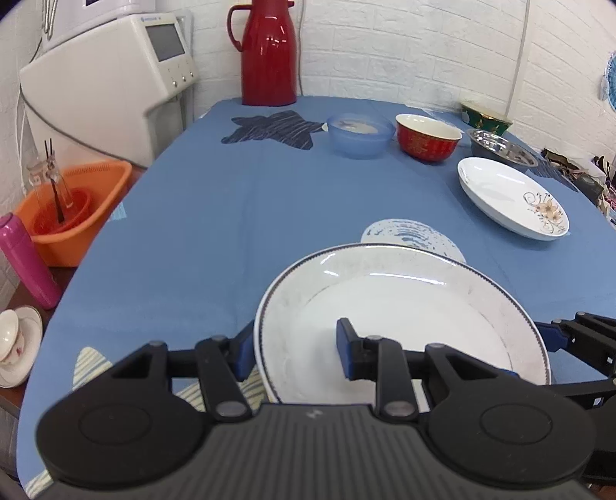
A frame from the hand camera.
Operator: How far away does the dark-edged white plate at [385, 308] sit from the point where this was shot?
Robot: 184 millimeters.
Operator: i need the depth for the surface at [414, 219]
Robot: 296 millimeters.
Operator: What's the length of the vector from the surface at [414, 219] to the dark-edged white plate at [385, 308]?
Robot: 146 millimeters.
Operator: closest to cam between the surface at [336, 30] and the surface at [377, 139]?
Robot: The surface at [377, 139].
